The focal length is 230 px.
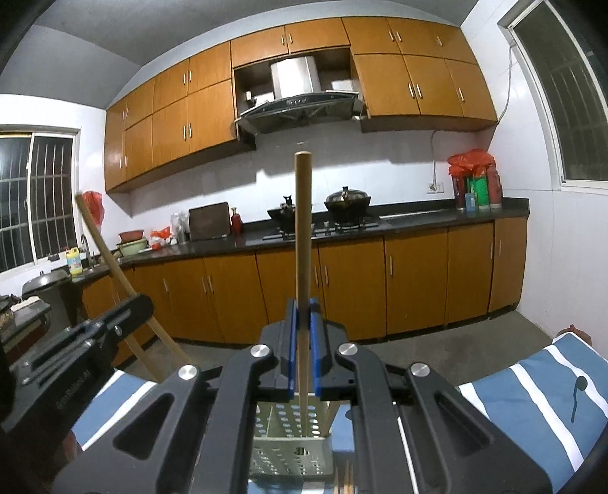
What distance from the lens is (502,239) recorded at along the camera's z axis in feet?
3.752

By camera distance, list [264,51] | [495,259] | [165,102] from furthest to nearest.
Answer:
1. [165,102]
2. [264,51]
3. [495,259]

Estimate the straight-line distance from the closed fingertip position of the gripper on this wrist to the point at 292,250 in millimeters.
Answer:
1239

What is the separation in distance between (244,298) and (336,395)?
1.490 m

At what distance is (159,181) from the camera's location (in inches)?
80.19

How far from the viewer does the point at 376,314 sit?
54.63 inches

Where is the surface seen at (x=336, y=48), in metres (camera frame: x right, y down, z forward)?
(0.252, -1.482, 1.246)

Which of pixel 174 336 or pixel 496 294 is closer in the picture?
pixel 496 294

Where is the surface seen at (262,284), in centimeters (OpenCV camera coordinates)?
(-25.3, 22.9, 143.7)

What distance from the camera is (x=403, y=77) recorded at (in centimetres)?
122.1

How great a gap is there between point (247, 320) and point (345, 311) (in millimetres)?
660

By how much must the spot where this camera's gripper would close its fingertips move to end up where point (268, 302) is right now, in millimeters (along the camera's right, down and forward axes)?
(-222, 315, 1330)

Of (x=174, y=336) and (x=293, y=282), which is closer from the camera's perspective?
(x=293, y=282)

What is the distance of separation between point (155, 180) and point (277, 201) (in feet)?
4.402

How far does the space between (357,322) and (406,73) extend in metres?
1.786

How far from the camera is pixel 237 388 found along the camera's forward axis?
5.9 centimetres

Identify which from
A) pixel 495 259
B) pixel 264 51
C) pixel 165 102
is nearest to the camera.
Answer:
pixel 495 259

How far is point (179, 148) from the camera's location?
154.8 centimetres

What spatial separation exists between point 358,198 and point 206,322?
137.9 centimetres

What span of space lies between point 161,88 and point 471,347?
3.143 metres

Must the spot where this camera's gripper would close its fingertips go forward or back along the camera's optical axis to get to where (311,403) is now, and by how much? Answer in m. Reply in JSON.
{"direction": "forward", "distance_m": 0.085}

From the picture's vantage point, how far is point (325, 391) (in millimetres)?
66

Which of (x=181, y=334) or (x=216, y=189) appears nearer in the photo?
(x=181, y=334)

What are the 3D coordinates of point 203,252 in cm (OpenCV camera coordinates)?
(-65.7, 3.1, 145.6)

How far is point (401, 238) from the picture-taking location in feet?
4.152

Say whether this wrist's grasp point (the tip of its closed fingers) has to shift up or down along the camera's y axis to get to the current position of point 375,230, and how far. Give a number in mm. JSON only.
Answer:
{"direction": "up", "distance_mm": 132}

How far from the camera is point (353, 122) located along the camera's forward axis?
5.560 feet
